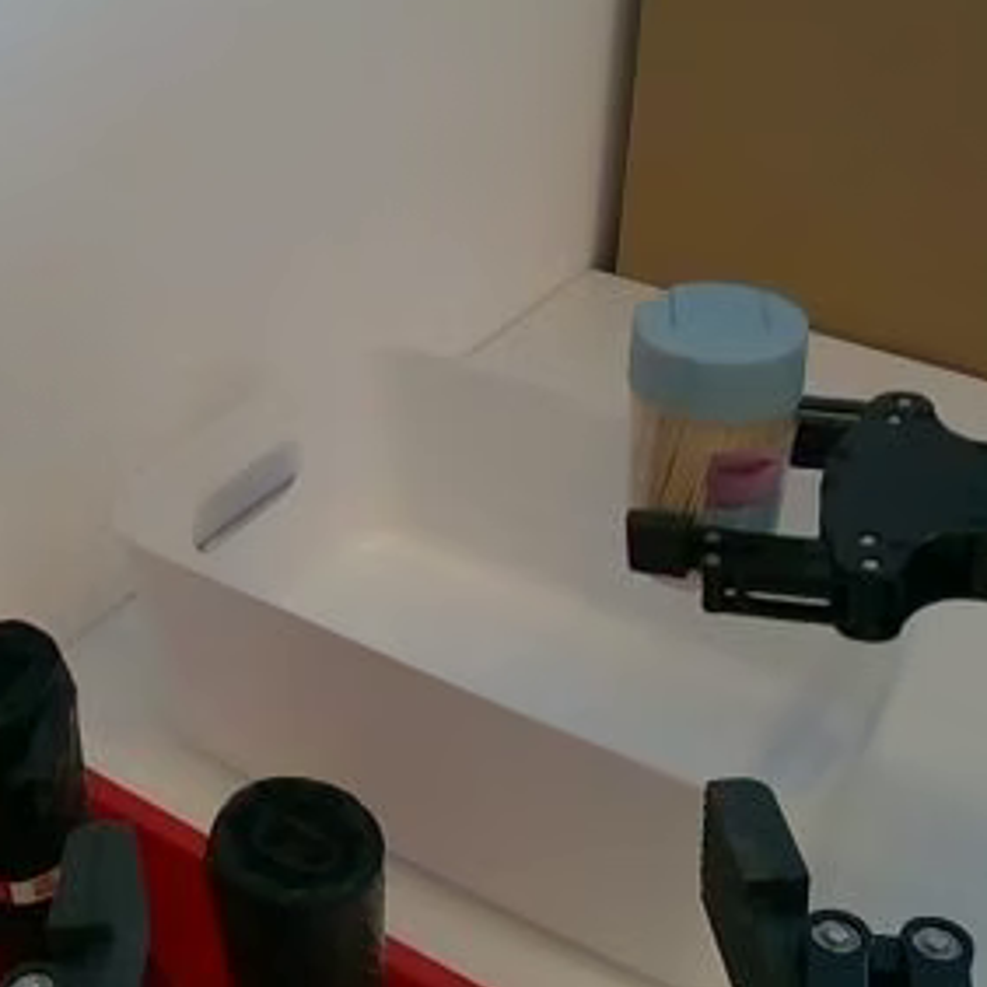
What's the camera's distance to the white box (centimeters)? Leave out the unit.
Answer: 68
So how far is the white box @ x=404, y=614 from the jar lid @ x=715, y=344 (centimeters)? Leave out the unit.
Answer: 32
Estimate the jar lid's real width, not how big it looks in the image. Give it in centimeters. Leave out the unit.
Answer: 5
